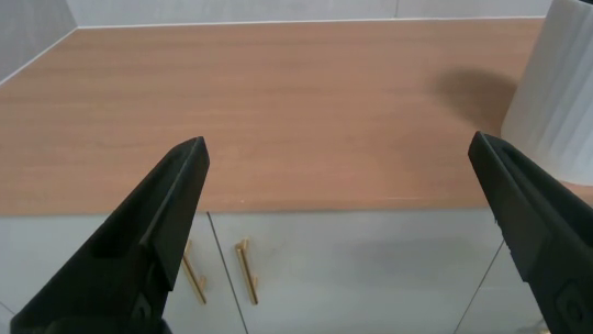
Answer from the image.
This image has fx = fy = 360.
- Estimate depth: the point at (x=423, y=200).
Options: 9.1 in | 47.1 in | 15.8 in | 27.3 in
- 15.8 in
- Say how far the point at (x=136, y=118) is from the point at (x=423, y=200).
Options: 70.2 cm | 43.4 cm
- 43.4 cm
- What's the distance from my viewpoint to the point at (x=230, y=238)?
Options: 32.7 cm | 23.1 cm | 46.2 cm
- 46.2 cm
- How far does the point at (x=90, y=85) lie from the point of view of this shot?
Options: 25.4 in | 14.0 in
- 25.4 in
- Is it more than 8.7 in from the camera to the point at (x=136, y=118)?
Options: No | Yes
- Yes
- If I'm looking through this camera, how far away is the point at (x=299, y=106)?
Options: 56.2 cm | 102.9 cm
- 56.2 cm
